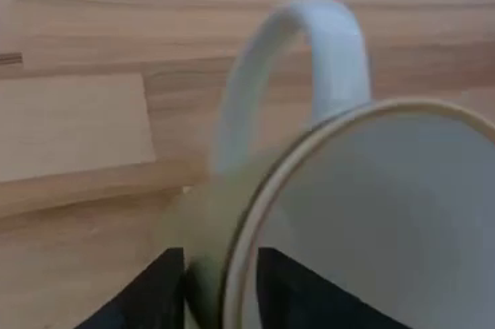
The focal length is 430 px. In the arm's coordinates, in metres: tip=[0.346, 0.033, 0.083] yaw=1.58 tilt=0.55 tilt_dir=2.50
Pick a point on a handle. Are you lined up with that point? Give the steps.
Handle: pixel (265, 47)
Spot straight below the gripper: (138, 252)
Offset right in the image ≈ 0.025 m
Offset up in the image ≈ 0.070 m
Image right, in the arm's axes = (cos(yaw), sin(yaw)) = (cos(1.58), sin(1.58)) = (-0.009, 1.000)
Image up, in the arm's axes = (-sin(yaw), cos(yaw)) = (-1.000, -0.009)
Move = offset right · image right + offset up · image up = 0.025 · (-0.009, 1.000) + 0.070 · (-1.000, -0.009) = (-0.070, 0.024) m
New position = tip + move = (0.346, 0.033) + (-0.070, 0.024) = (0.276, 0.057) m
Distance to move = √((-0.070)² + 0.024²) = 0.074 m
Lined up (within 0.02 m)? 0.074 ≥ 0.02, so no
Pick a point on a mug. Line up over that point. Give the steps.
Mug: pixel (402, 201)
Spot straight below the gripper: (138, 252)
Offset right in the image ≈ 0.057 m
Offset up in the image ≈ 0.018 m
Image right, in the arm's axes = (cos(yaw), sin(yaw)) = (cos(1.58), sin(1.58)) = (-0.009, 1.000)
Image up, in the arm's axes = (-sin(yaw), cos(yaw)) = (-1.000, -0.009)
Move = offset right · image right + offset up · image up = 0.057 · (-0.009, 1.000) + 0.018 · (-1.000, -0.009) = (-0.019, 0.057) m
New position = tip + move = (0.346, 0.033) + (-0.019, 0.057) = (0.327, 0.090) m
Distance to move = √((-0.019)² + 0.057²) = 0.060 m
Already lined up (within 0.02 m)? 0.060 ≥ 0.02, so no
